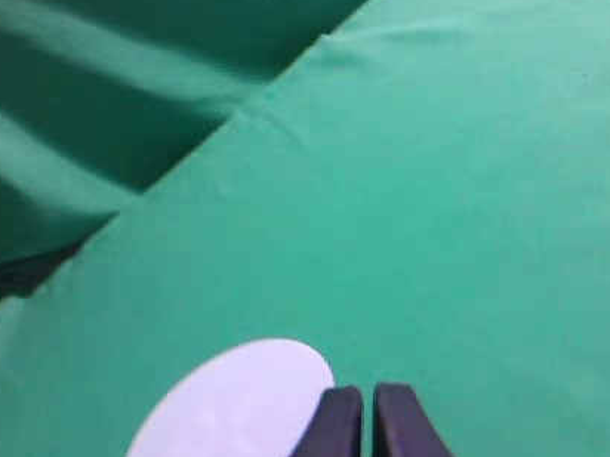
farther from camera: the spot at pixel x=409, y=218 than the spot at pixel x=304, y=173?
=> no
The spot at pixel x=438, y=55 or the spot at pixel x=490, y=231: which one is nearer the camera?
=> spot at pixel x=490, y=231
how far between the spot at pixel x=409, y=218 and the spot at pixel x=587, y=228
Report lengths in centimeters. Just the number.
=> 11.4
